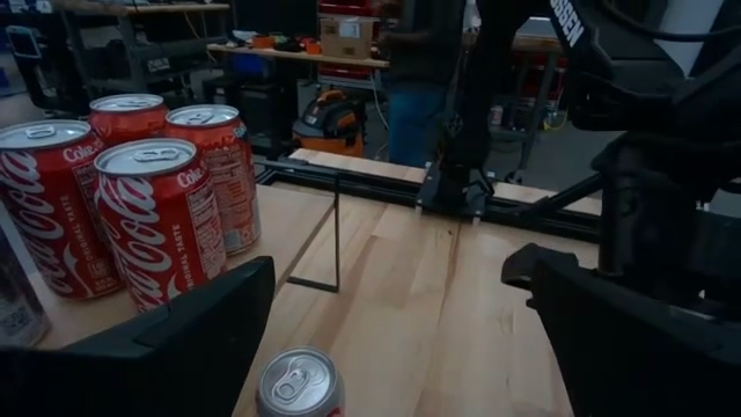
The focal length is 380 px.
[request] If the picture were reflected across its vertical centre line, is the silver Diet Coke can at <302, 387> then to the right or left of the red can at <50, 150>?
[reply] left
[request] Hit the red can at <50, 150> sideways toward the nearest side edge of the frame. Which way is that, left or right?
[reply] left
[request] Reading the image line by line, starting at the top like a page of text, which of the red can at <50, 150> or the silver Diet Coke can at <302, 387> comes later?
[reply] the silver Diet Coke can
